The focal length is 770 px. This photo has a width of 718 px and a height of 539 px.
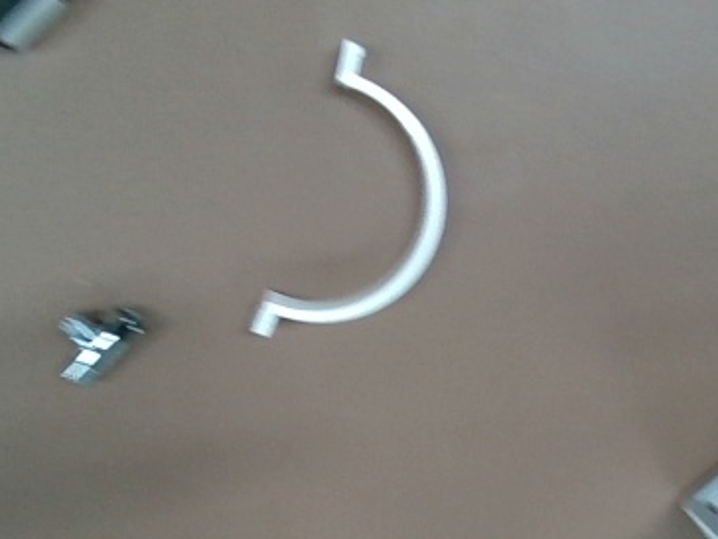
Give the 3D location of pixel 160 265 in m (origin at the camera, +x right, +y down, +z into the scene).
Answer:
(-0.129, -0.001, 0.519)

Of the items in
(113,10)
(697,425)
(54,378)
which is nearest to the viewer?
(113,10)

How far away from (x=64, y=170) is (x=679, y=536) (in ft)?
1.738

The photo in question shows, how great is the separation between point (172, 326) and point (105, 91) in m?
0.153

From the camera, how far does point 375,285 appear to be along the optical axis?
531 millimetres

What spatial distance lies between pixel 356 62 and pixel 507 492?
1.074 ft

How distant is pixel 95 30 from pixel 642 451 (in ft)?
1.568

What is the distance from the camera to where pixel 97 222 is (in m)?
0.512

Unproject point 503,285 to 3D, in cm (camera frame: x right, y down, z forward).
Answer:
(10.3, 1.2, 53.8)

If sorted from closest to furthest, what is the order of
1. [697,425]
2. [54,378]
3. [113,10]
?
[113,10] → [54,378] → [697,425]

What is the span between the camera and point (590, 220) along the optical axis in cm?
53.4

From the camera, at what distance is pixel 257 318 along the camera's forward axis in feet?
1.672

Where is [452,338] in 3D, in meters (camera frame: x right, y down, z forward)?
(0.067, 0.050, 0.542)

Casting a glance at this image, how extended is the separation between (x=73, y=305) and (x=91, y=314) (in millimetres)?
13

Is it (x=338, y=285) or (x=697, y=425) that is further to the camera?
(x=697, y=425)

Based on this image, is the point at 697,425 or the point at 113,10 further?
the point at 697,425

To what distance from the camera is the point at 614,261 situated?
0.540 m

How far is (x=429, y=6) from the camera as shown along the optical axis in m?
0.504

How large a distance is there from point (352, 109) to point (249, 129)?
67 mm

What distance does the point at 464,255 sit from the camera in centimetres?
53.2

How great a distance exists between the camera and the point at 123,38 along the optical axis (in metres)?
0.495

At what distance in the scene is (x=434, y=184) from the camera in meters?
0.508

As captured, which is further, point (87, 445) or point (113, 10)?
point (87, 445)
